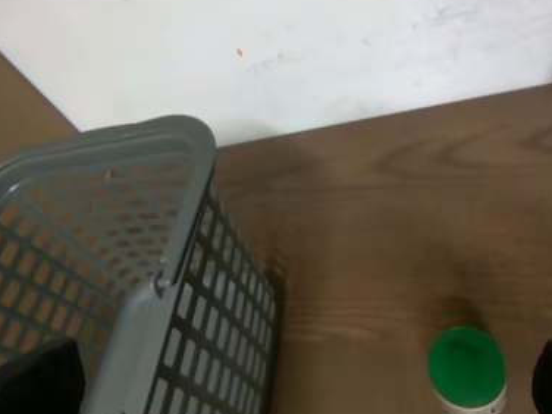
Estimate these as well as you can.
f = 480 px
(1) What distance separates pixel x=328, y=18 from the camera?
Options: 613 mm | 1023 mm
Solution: 613 mm
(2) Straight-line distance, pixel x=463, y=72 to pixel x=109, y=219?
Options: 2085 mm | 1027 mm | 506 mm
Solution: 506 mm
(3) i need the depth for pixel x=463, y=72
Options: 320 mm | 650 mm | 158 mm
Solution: 650 mm
